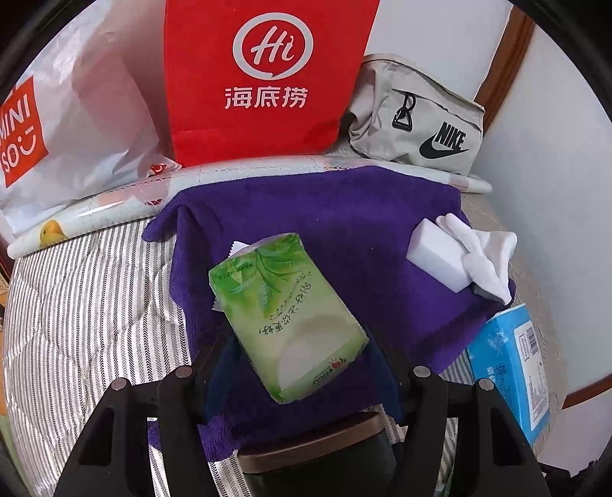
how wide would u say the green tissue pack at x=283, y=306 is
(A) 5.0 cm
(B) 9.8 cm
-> A
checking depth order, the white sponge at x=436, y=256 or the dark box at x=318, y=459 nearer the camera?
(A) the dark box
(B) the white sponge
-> A
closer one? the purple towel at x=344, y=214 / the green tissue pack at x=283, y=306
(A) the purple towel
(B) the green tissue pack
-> B
